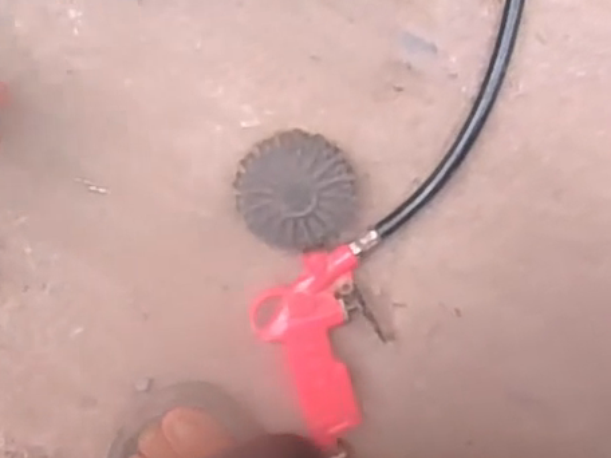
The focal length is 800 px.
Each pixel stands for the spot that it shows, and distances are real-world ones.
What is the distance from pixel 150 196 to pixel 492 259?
22.5cm

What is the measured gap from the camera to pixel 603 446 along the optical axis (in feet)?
1.889

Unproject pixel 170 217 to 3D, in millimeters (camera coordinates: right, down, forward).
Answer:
(-87, -7, 514)

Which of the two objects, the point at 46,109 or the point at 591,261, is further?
the point at 591,261

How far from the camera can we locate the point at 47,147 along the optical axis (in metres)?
0.500

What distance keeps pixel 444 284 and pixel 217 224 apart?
153 mm

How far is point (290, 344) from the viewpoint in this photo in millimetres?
513

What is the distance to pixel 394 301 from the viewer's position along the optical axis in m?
0.540

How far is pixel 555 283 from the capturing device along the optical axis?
549 millimetres

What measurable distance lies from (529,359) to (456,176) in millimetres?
139

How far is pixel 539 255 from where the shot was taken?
543 millimetres

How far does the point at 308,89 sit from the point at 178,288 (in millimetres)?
155

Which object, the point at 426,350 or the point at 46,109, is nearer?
the point at 46,109

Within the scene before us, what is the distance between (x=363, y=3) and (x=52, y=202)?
23.5 cm

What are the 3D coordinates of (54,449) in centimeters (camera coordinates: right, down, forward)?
(-17.3, 15.2, 54.8)

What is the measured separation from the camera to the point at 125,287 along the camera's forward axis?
524mm

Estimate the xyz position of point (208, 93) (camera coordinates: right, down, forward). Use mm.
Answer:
(-61, -86, 497)

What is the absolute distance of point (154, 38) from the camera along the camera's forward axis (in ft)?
1.598

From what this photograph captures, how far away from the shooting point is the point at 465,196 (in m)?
0.524
